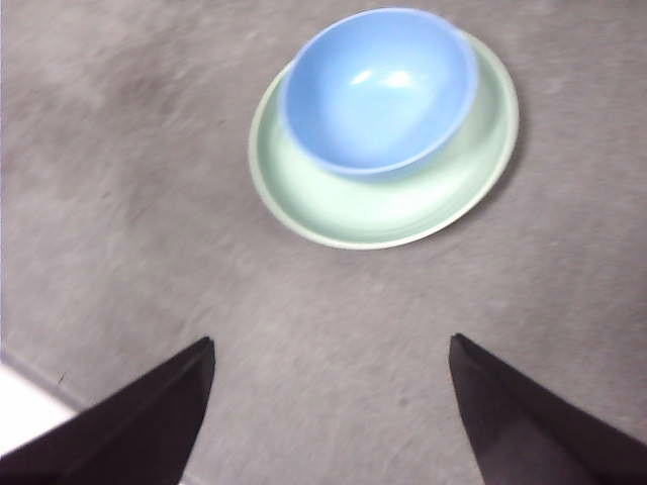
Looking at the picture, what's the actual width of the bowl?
I'd say 138 mm.
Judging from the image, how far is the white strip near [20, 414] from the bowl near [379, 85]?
392 mm or so.
